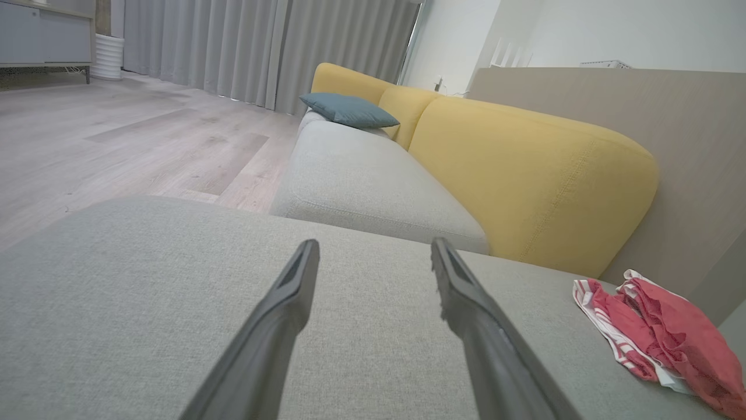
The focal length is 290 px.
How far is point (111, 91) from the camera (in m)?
2.140
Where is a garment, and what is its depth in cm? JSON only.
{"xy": [667, 342], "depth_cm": 33.3}
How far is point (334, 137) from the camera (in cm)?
115.0
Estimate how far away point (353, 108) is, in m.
1.692
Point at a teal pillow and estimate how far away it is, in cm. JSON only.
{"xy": [351, 111], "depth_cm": 164.7}
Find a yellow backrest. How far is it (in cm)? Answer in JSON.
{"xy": [548, 175], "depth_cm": 67.6}
